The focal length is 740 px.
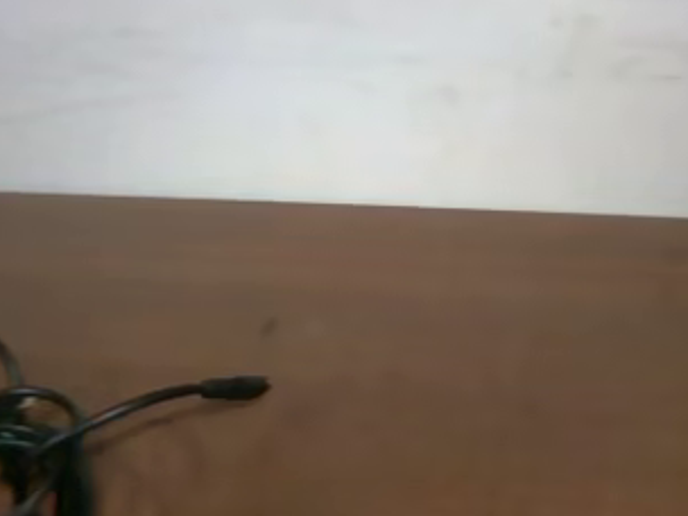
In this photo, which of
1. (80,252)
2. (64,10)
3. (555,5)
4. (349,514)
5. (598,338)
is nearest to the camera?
(349,514)

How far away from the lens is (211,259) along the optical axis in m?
0.57

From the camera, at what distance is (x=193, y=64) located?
0.64 metres

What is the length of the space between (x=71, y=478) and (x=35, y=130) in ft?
1.49

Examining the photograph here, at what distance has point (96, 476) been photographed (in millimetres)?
365

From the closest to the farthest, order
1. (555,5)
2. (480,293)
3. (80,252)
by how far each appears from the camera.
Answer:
(480,293) < (555,5) < (80,252)

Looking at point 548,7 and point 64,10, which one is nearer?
point 548,7

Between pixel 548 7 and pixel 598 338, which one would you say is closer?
pixel 598 338

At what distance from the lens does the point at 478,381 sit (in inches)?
15.95

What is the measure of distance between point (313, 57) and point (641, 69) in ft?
0.85

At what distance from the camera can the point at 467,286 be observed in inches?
19.76

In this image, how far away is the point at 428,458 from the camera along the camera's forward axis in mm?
354

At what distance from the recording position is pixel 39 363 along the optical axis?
0.46 m

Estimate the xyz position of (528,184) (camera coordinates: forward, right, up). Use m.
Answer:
(0.607, 0.155, 0.061)

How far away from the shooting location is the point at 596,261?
522mm

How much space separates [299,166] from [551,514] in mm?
411

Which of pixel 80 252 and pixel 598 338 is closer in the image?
pixel 598 338

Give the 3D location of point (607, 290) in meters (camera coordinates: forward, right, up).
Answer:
(0.484, 0.179, -0.022)

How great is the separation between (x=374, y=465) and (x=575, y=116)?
0.35 meters

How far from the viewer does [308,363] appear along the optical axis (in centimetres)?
43.5

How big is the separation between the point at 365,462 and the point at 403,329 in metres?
0.12

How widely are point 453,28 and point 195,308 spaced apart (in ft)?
0.95

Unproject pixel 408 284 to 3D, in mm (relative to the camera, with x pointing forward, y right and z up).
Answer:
(511, 46, -18)
